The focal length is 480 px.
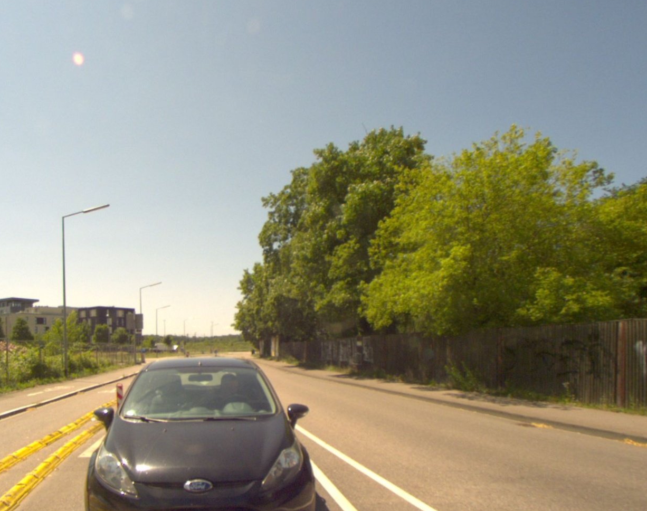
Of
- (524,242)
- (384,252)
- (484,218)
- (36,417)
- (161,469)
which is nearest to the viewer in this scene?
(161,469)

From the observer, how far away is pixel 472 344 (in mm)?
17602

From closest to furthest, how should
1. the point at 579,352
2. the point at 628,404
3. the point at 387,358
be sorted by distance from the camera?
the point at 628,404 → the point at 579,352 → the point at 387,358

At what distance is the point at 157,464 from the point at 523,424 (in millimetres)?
10142

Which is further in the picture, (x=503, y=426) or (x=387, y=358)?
(x=387, y=358)

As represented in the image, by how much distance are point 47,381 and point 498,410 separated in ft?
57.1

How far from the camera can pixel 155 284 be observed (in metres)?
50.6

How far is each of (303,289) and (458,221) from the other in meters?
10.9

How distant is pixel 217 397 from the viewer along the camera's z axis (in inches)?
184

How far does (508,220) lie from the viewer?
16.6 meters

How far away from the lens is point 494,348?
16469mm

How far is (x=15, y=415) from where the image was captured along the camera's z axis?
33.6ft

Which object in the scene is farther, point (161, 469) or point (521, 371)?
point (521, 371)

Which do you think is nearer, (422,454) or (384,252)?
(422,454)

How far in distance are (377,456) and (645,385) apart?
747cm

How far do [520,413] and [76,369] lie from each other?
22.1m

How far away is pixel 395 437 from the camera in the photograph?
9192 millimetres

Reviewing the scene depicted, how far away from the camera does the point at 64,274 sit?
22.2 m

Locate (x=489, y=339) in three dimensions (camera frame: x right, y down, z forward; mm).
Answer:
(5086, 2800, 16808)

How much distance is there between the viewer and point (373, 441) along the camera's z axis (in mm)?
8623

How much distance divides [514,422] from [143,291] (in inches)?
1792

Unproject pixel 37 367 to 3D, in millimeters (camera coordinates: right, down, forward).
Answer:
(-12258, 4541, 18134)

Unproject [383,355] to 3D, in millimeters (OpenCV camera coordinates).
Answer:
(2687, 4795, 23784)
